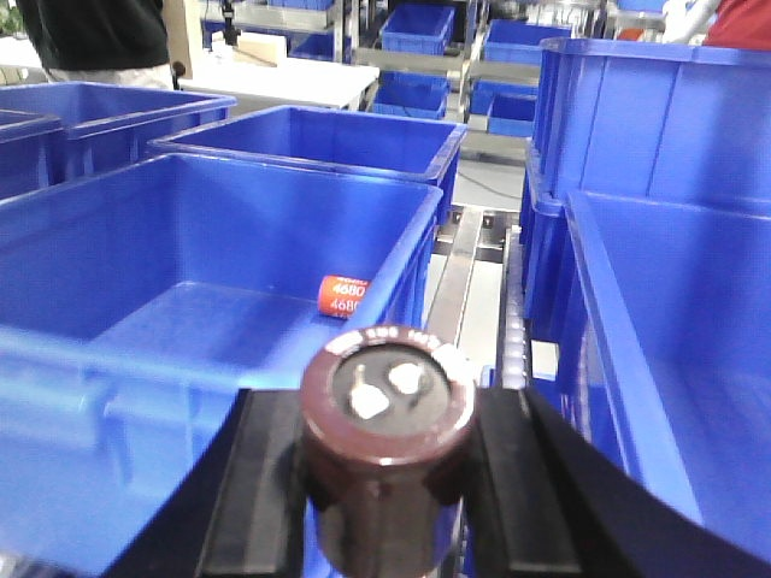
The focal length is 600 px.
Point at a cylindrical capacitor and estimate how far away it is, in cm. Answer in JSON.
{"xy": [387, 464], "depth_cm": 8.6}
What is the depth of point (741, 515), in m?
0.445
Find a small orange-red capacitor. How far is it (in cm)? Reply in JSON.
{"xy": [343, 295], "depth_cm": 66.6}
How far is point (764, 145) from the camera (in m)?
0.551
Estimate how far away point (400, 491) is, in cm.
9.0
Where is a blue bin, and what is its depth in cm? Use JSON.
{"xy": [241, 235], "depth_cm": 69.7}
